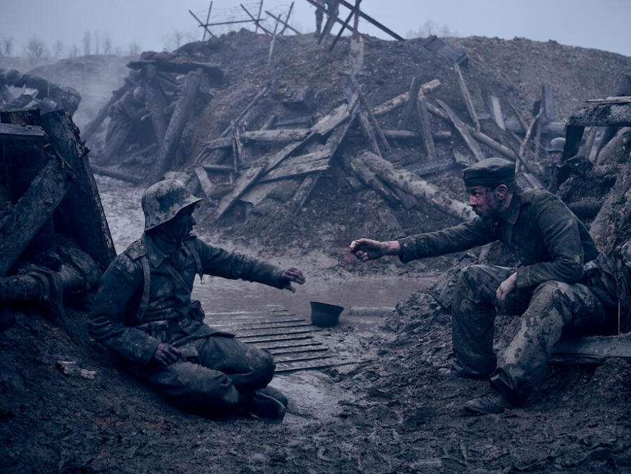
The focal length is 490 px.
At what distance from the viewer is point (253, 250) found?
9.98 meters

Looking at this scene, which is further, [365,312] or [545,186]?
[545,186]

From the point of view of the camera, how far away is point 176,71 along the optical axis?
55.1ft

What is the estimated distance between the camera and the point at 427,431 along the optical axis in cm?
327

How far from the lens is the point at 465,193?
10.4 meters

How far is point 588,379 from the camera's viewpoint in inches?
129

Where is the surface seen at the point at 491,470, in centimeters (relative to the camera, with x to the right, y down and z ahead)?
(96, 127, 262)

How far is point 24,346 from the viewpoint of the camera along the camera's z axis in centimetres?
326

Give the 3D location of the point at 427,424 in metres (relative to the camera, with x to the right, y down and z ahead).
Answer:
(0.79, 1.32, 3.40)

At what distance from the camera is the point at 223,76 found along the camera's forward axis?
673 inches

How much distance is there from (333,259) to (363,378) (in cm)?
481

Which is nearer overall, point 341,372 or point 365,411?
point 365,411

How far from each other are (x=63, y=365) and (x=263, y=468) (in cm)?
154

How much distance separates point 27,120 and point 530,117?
13871mm

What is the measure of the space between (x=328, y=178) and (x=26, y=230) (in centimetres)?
796

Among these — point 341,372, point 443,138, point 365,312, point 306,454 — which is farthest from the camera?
point 443,138

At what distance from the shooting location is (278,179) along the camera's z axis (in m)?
11.2

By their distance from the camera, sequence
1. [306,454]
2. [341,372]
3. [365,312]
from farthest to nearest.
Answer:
[365,312] > [341,372] > [306,454]

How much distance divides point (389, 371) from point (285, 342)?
1.32 meters

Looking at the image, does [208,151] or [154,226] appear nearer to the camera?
[154,226]

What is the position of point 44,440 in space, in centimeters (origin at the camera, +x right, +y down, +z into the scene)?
(-145, 109, 265)

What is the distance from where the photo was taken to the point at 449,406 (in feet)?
11.9

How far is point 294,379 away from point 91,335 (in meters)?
1.92
